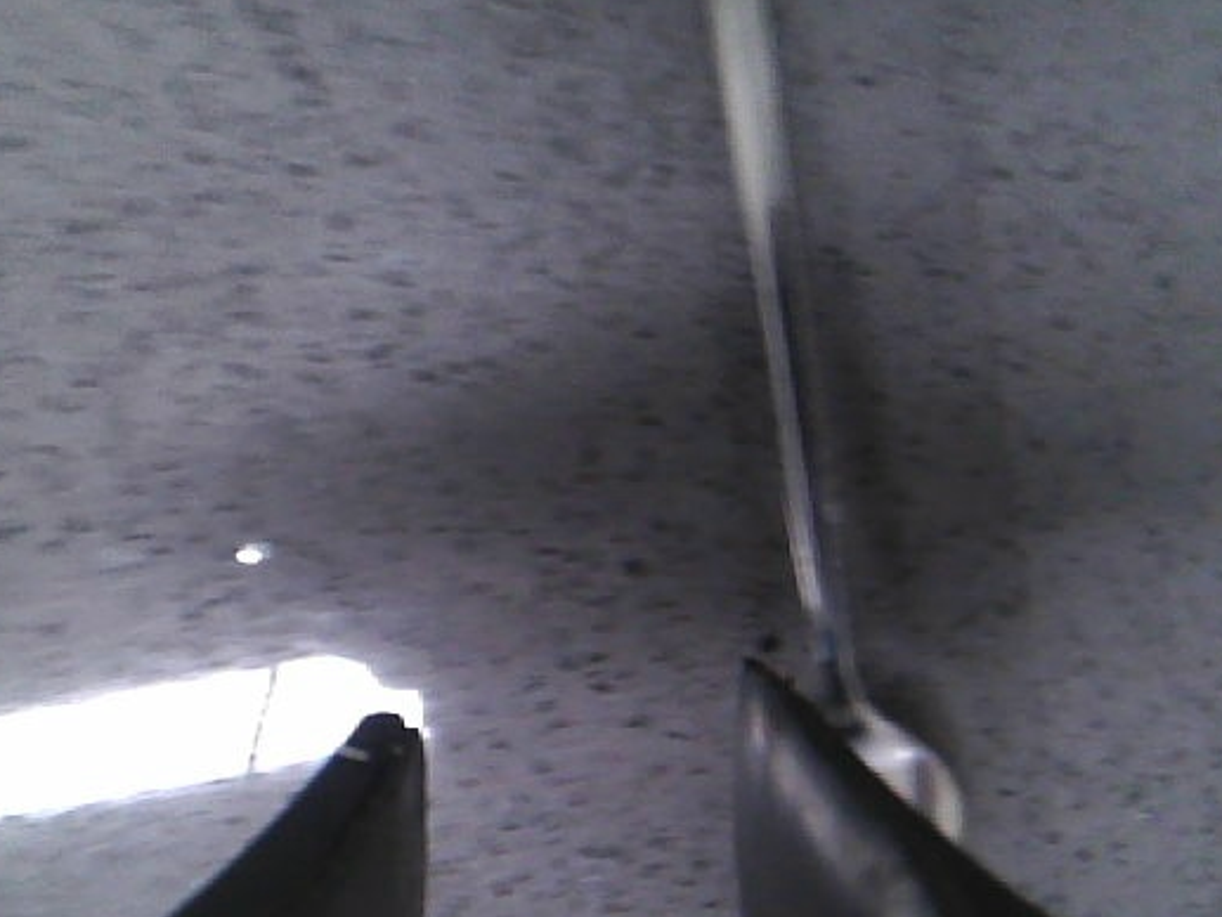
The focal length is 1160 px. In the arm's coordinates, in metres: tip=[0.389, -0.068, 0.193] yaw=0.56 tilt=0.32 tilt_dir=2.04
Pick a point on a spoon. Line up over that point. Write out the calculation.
Spoon: pixel (894, 755)
Going straight down, the gripper lands at: (576, 645)
Error right in the picture ≈ 0.053 m
Error up in the picture ≈ -0.020 m
Picture right, in the arm's axes = (cos(yaw), sin(yaw)) = (cos(0.56), sin(0.56)) = (0.847, 0.531)
Picture up, in the arm's axes = (-sin(yaw), cos(yaw)) = (-0.531, 0.847)
Move = error right × picture right + error up × picture up = 0.053 × (0.847, 0.531) + (-0.020) × (-0.531, 0.847) = (0.056, 0.011) m
New position = tip + move = (0.389, -0.068) + (0.056, 0.011) = (0.445, -0.057) m
Length of the move = √(0.056² + 0.011²) = 0.057 m
Lined up before moving (within 0.02 m)? 0.057 ≥ 0.02, so no
